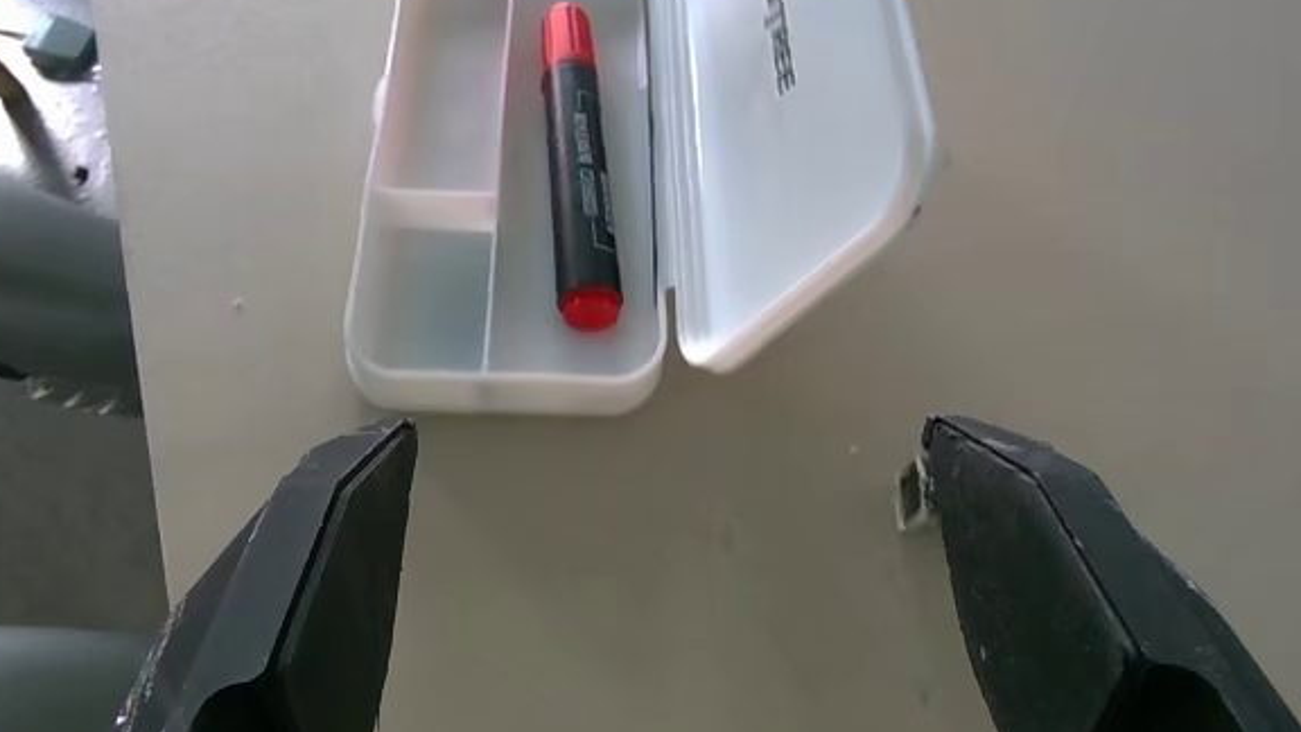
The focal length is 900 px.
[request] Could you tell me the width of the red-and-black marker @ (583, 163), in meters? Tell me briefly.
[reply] Around 0.017 meters across.
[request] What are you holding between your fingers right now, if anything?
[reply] Nothing
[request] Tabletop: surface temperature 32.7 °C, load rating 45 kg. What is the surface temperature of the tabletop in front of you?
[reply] 32.7 °C
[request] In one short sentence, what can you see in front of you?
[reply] An open white plastic case with a red-and-black marker in it rests on a greyish-beige surface, with your two dark gripper fingers in view.
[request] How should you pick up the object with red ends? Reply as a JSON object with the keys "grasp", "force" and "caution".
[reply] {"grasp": "pinch across the middle of the barrel", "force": "gentle", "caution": "avoid pulling off the cap or hitting the walls around it"}
